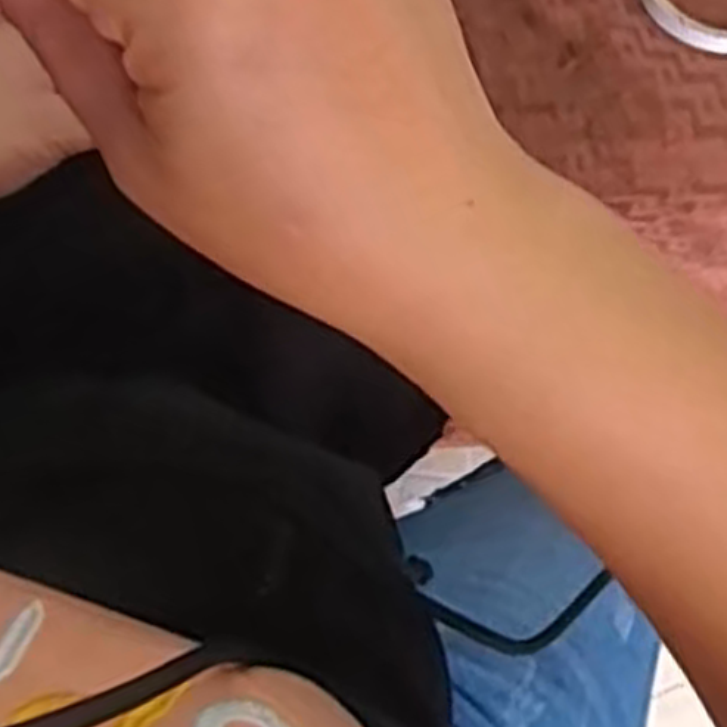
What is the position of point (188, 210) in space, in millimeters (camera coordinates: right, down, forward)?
(-32, -28, 208)

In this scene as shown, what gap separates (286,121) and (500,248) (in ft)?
0.16

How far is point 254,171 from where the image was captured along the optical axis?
0.20m

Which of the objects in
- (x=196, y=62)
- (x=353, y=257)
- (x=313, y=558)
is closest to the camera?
(x=196, y=62)

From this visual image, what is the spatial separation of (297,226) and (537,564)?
42.6 cm

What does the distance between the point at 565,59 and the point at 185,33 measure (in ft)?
1.12

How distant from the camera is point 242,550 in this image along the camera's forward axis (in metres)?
0.39

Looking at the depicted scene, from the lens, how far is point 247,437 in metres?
0.39

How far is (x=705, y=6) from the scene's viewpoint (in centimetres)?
50.6

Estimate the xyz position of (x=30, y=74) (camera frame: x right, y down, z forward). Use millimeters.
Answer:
(-130, -112, 438)

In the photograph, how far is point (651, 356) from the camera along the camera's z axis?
0.22 m

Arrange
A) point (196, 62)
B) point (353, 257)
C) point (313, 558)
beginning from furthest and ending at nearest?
point (313, 558) → point (353, 257) → point (196, 62)

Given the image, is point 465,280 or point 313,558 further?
point 313,558

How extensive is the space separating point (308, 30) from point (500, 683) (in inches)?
16.21

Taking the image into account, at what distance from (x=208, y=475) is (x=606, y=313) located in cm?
19.8

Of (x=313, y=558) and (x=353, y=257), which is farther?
(x=313, y=558)

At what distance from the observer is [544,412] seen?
0.22 meters

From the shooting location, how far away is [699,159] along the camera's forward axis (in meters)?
0.49

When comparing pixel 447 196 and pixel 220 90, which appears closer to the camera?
pixel 220 90

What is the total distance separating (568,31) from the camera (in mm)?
498

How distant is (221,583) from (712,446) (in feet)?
0.69

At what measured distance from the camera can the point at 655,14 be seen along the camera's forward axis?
50.2cm

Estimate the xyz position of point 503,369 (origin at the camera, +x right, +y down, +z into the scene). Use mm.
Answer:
(27, 1, 218)
